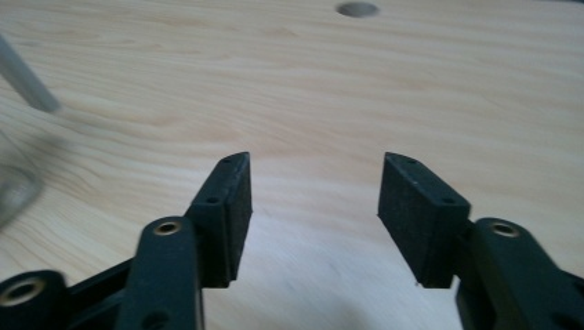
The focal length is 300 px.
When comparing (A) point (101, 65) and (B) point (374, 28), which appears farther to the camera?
(B) point (374, 28)

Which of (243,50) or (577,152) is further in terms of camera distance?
(243,50)

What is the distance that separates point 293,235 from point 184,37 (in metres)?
0.273

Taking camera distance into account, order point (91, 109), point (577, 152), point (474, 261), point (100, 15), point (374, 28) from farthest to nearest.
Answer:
point (100, 15), point (374, 28), point (91, 109), point (577, 152), point (474, 261)

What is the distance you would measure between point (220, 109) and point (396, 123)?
0.135 m

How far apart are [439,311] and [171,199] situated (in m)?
0.151

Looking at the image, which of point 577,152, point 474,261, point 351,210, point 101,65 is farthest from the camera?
point 101,65

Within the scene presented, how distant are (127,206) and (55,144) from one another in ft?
0.309

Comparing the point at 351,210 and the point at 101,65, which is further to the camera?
the point at 101,65

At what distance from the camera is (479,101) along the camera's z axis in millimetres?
233

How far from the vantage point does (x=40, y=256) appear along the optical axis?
0.156 meters

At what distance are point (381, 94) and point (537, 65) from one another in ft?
0.496

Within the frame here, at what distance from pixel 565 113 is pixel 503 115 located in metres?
0.045

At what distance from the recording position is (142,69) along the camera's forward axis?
28.5 centimetres

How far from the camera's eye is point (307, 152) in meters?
0.201

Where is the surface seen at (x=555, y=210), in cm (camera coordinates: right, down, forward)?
(14.6, 2.5, 16.4)

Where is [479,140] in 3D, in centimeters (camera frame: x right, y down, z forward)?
(12.8, -1.7, 20.4)

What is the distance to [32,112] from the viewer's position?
0.803 feet

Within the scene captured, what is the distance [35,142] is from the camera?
8.61 inches

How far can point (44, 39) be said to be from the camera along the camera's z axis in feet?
1.115

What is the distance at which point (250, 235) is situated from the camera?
161 millimetres

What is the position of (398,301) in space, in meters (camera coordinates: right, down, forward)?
(0.048, 0.062, 0.135)

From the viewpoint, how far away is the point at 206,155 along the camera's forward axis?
7.98 inches
